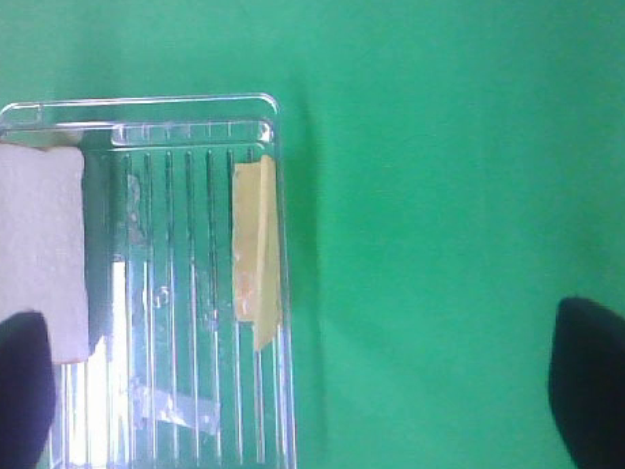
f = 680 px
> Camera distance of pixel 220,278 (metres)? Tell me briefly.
Close to 0.36 m.
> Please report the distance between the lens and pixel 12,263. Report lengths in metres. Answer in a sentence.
I'd estimate 0.28 m.
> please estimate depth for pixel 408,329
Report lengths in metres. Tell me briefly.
Approximately 0.36 m.
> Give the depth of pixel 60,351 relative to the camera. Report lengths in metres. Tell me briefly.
Roughly 0.31 m from the viewpoint.
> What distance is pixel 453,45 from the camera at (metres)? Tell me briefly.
Around 0.36 m.
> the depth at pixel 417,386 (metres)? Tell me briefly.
0.36 m from the camera.
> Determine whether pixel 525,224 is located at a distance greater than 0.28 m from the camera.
yes
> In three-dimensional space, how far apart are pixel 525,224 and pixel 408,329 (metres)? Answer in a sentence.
They're about 0.08 m apart.
